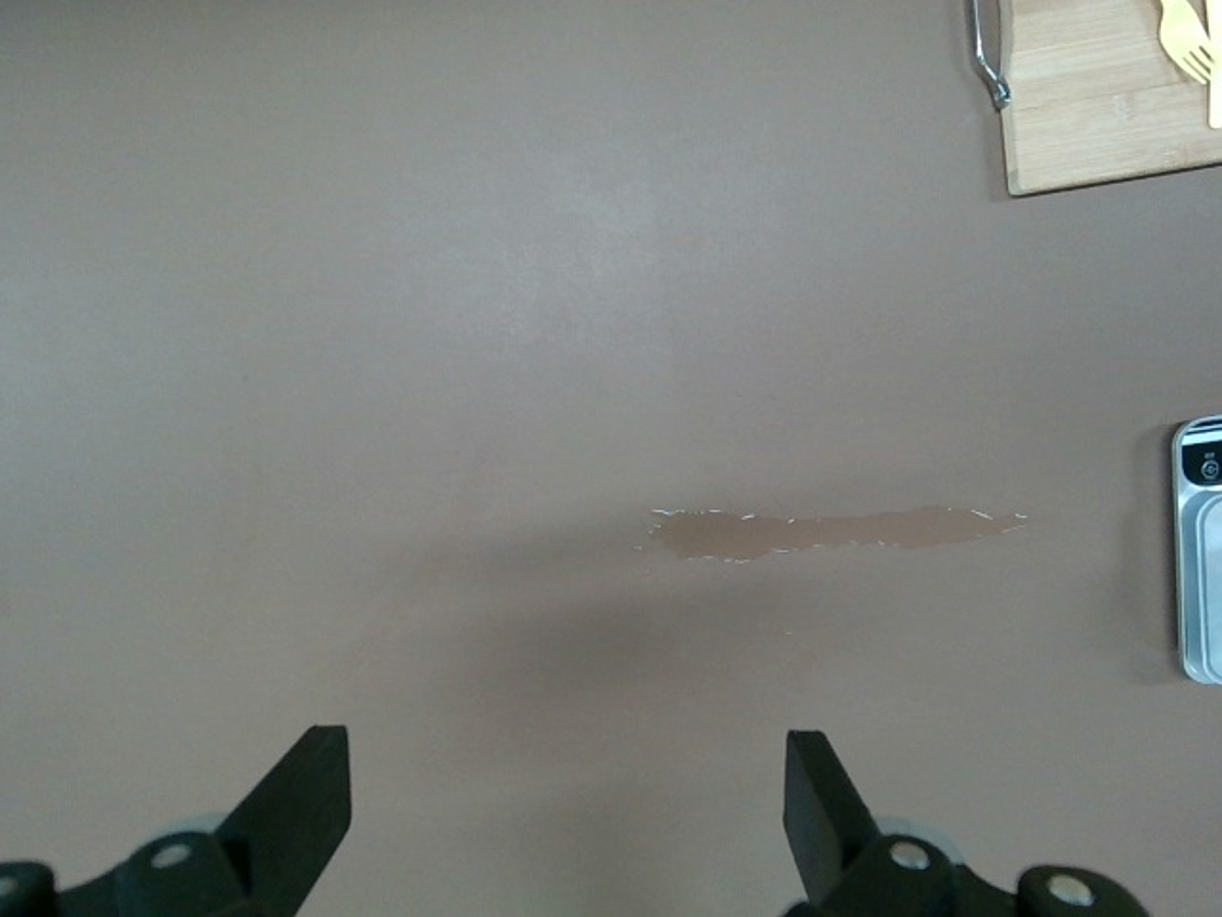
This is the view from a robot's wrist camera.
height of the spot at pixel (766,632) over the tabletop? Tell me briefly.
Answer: Its height is 0.0 cm.
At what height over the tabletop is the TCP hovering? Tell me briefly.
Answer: The drop is 39.3 cm.
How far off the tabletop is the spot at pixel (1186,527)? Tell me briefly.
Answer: It's 2.0 cm up.
